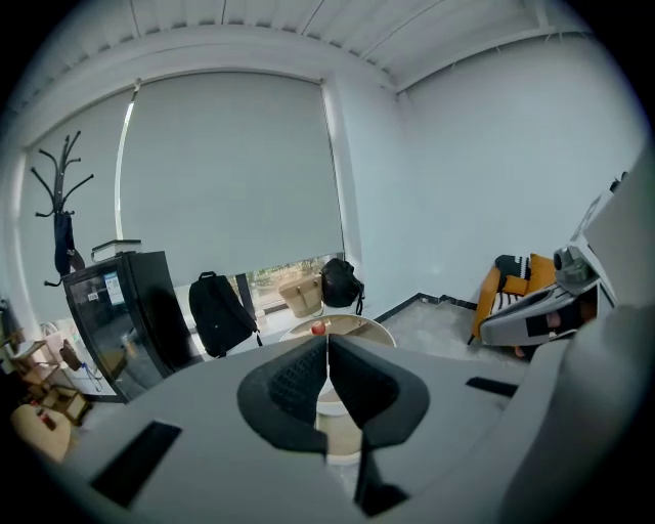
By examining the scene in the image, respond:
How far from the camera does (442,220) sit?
1533 mm

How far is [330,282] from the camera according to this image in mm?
1187

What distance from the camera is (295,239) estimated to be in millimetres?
1236

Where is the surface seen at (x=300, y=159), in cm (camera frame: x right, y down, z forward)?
(-21.3, -84.6, 117.5)

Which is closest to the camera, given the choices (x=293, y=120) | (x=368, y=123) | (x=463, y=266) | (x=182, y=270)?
(x=182, y=270)

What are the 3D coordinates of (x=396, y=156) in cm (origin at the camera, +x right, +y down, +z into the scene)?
(77.5, -112.7, 143.2)

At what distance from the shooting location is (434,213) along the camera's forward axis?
159.0 cm

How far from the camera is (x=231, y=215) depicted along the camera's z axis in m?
0.98

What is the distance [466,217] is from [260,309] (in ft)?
7.16

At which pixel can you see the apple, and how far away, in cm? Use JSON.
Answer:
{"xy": [317, 328], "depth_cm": 81.7}

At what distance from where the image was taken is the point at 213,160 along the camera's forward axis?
86.0 centimetres

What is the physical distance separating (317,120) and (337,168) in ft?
1.76

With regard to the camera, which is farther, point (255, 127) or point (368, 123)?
point (368, 123)

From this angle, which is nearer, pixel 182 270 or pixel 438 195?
pixel 182 270

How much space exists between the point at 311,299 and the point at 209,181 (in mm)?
1151

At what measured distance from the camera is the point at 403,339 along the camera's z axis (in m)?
1.27

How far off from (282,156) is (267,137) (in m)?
0.20

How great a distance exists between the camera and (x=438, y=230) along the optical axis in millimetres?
1599
